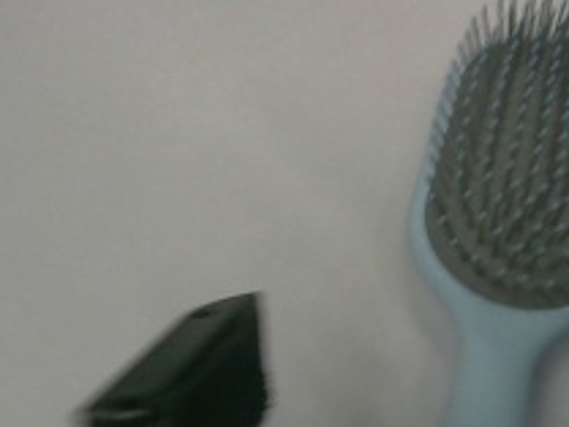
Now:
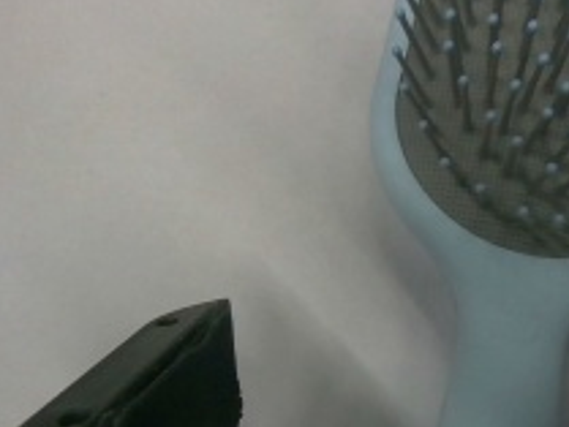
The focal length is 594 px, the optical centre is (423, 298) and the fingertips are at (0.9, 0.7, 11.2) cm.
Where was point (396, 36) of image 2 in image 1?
[427, 168]
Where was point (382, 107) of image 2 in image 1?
[415, 212]
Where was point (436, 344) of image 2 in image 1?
[444, 375]
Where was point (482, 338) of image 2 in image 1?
[474, 363]
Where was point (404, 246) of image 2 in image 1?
[426, 303]
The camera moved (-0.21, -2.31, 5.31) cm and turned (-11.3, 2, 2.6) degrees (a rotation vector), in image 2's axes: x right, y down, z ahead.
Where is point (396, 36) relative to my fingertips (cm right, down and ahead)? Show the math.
Match in image 1: (427, 168)
Lens distortion: small
Without the rotation = (427, 168) rotated by (11.3, -2, -2.6) degrees = (397, 38)
Parallax in y = 38 − 36 = 2 px, too small to triangulate
Depth ≈ 10.2 cm
Right of the camera = (x − centre x) × depth ÷ focal length = (396 − 423) × 10.2 ÷ 594 = -0.5 cm
Down from the camera = (y − centre y) × depth ÷ focal length = (36 − 298) × 10.2 ÷ 594 = -4.5 cm
Offset = (right, down, depth) − fingertips = (-0.5, -4.5, 10.2) − (0.9, 0.7, 11.2) = (-1.4, -5.2, -1.0) cm
Between the fingers? no
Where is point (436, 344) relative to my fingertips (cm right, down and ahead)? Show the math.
Match in image 1: (444, 375)
Lens distortion: small
Without the rotation = (444, 375) rotated by (11.3, -2, -2.6) degrees = (424, 257)
Parallax in y = 257 − 344 = -87 px
Pixels from centre = 257 − 298 = -41 px
Depth = (focal length × move down − pixels from centre × move ahead) ÷ parallax = (594 × (-2.31) − (-41) × 5.31) ÷ (-87) = (-1372.14 − (-217.71)) ÷ (-87) = -1154.43 ÷ (-87) = 13.3 cm
Right of the camera = (x − centre x) × depth ÷ focal length = (436 − 423) × 13.3 ÷ 594 = 0.3 cm
Down from the camera = (y − centre y) × depth ÷ focal length = (344 − 298) × 13.3 ÷ 594 = 1.0 cm
Offset = (right, down, depth) − fingertips = (0.3, 1.0, 13.3) − (0.9, 0.7, 11.2) = (-0.6, 0.3, 2.1) cm
Between the fingers? no
